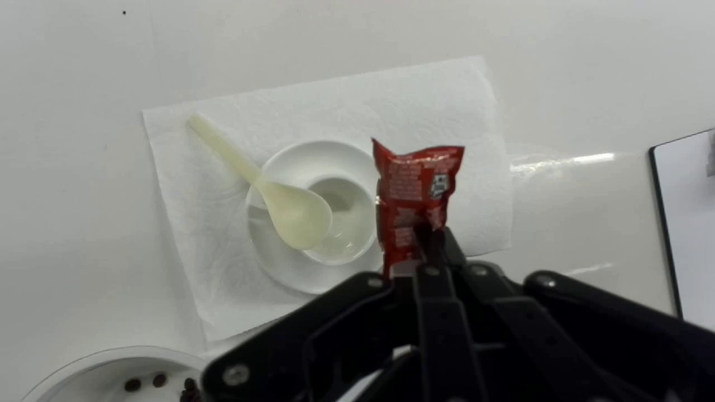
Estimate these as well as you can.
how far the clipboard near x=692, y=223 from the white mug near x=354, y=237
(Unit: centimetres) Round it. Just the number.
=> 37
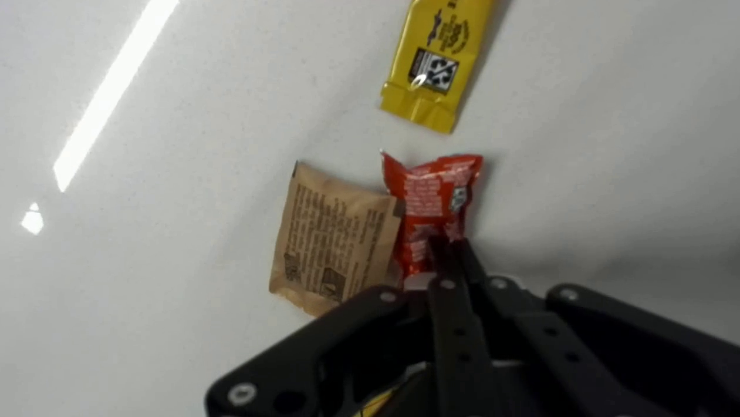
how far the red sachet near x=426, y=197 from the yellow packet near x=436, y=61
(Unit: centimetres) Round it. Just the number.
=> 5
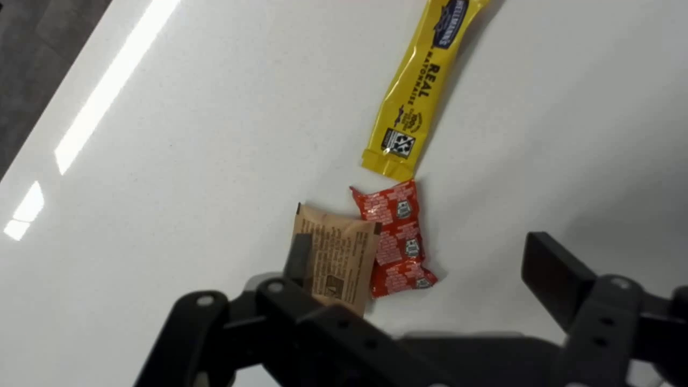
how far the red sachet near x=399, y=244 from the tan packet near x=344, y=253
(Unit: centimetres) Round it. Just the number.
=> 3
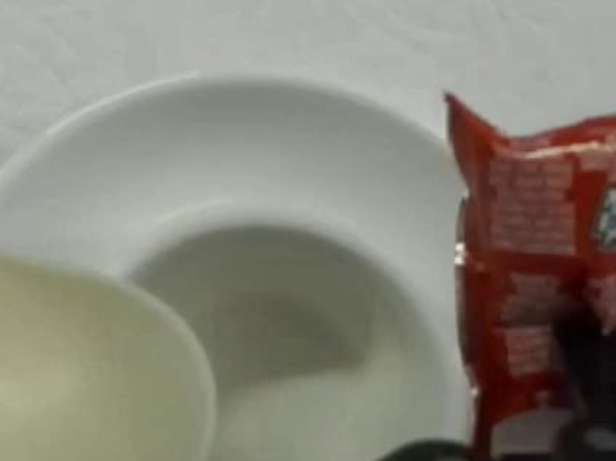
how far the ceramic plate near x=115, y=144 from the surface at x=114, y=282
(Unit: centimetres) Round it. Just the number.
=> 5
